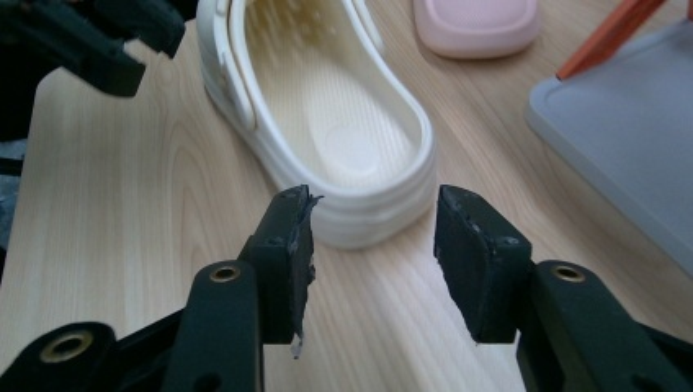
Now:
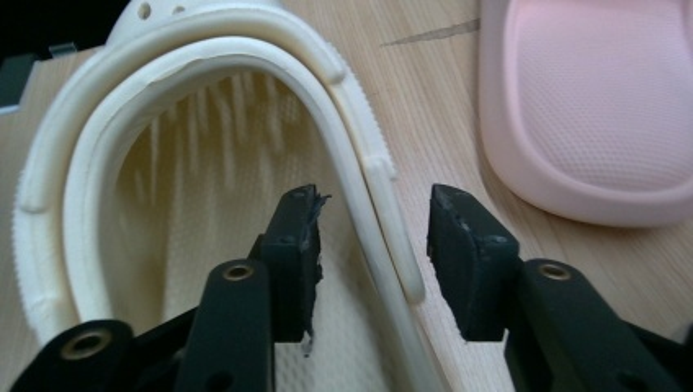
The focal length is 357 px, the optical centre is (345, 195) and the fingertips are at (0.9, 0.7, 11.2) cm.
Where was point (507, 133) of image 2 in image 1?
[425, 13]
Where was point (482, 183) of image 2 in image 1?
[421, 55]
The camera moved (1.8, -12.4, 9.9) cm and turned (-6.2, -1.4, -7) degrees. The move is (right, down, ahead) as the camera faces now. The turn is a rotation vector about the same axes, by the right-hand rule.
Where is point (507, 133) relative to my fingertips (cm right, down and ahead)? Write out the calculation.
Match in image 1: (425, 13)
Lens distortion: small
With the camera's turn undone = (425, 13) rotated by (6.2, 1.4, 7) degrees = (465, -27)
Disparity in y = -27 - 133 = -160 px
Pixels from centre = -27 - 195 = -222 px
Depth = (focal length × move down - pixels from centre × move ahead) / disparity = (357 × (-12.4) - (-222) × 9.9) / (-160) = (-4426.8 - (-2197.8)) / (-160) = -2229 / (-160) = 13.9 cm
Right of the camera = (x - centre x) × depth / focal length = (507 - 345) × 13.9 / 357 = 6.3 cm
Down from the camera = (y - centre y) × depth / focal length = (133 - 195) × 13.9 / 357 = -2.4 cm
From the fingertips = (right, down, depth) - fingertips = (6.3, -2.4, 13.9) - (0.9, 0.7, 11.2) = (5.4, -3.1, 2.7) cm
Would closing now pinch that exact spot? no
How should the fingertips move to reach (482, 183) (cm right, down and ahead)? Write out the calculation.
Match in image 1: (421, 55)
Lens distortion: small
With the camera's turn undone = (421, 55) rotated by (6.2, 1.4, 7) degrees = (454, 19)
Disparity in y = 19 - 183 = -164 px
Pixels from centre = 19 - 195 = -176 px
Depth = (focal length × move down - pixels from centre × move ahead) / disparity = (357 × (-12.4) - (-176) × 9.9) / (-164) = (-4426.8 - (-1742.4)) / (-164) = -2684.4 / (-164) = 16.4 cm
Right of the camera = (x - centre x) × depth / focal length = (482 - 345) × 16.4 / 357 = 6.3 cm
Down from the camera = (y - centre y) × depth / focal length = (183 - 195) × 16.4 / 357 = -0.6 cm
From the fingertips = (right, down, depth) - fingertips = (6.3, -0.6, 16.4) - (0.9, 0.7, 11.2) = (5.4, -1.3, 5.2) cm
Would closing now pinch that exact spot? no
